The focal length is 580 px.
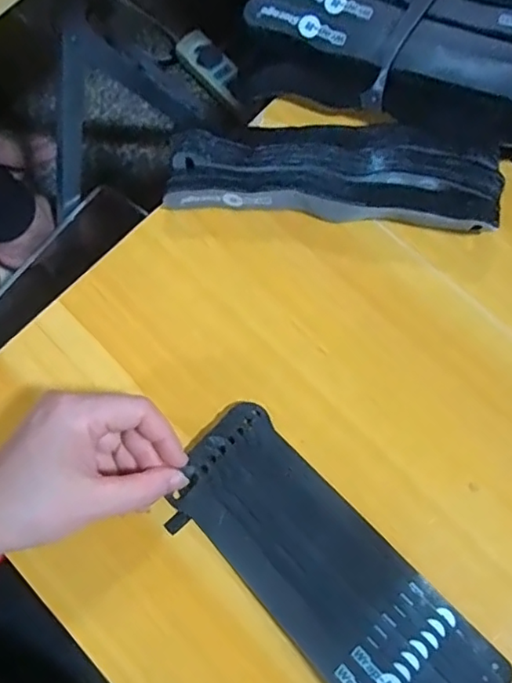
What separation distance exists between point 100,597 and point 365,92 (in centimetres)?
34.7

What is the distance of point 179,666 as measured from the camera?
0.30m

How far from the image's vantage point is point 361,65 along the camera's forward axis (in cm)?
39.0

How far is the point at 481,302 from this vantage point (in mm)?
361

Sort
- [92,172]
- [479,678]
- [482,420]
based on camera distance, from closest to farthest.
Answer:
1. [479,678]
2. [482,420]
3. [92,172]

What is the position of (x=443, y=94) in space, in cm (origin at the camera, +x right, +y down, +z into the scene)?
(11.3, -14.8, 37.8)

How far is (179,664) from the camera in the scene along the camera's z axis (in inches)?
11.67

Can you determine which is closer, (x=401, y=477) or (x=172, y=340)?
(x=401, y=477)

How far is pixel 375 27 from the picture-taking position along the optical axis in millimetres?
397

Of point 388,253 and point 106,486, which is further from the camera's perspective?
point 388,253

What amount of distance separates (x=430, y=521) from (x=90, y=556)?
19.0 cm

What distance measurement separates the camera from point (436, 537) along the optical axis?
314 mm

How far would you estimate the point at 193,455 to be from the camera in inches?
12.80

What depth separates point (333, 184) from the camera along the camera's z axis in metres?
0.38

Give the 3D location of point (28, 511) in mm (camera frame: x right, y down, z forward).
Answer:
(-112, 84, 276)

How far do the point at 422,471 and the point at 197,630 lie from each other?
0.15 metres

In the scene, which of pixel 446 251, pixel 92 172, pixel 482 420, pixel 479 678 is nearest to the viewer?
pixel 479 678

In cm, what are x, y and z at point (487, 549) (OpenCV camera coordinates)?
(12.6, 11.4, 31.1)

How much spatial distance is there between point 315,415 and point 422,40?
0.796 feet

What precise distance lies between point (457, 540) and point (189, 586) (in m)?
0.15

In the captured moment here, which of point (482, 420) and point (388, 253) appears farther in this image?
point (388, 253)

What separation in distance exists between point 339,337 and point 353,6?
0.708 feet

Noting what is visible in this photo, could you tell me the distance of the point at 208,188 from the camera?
1.248ft
